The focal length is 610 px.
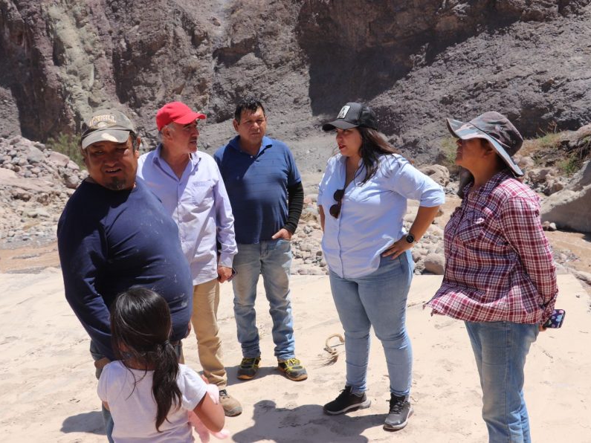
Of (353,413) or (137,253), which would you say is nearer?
(137,253)

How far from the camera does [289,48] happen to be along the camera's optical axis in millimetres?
18500

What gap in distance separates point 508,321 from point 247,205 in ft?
6.20

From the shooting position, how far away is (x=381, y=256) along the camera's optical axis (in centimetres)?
305

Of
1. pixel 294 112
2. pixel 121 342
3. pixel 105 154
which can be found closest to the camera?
pixel 121 342

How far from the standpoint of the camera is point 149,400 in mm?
1994

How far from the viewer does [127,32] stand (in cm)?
1945

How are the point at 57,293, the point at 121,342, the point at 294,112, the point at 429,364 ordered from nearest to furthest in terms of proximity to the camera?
the point at 121,342 < the point at 429,364 < the point at 57,293 < the point at 294,112

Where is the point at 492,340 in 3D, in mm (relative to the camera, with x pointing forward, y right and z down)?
(2372, 760, 458)

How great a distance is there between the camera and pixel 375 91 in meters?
16.9

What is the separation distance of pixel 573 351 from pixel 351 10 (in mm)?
15150

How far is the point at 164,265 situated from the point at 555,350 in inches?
112

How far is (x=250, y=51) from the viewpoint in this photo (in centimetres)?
1888

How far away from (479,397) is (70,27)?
18.8 m

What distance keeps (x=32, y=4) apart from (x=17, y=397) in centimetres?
1764

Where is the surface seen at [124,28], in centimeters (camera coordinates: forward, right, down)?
(1951, -550, -621)

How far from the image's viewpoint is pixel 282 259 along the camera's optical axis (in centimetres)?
391

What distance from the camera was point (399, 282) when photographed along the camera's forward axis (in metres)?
3.09

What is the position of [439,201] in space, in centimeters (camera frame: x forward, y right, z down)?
(309, 73, -10)

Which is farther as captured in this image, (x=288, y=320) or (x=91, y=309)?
(x=288, y=320)

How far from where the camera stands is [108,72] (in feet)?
64.0

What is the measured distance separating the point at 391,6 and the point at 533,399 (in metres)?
15.1

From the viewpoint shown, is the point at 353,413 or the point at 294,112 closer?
the point at 353,413
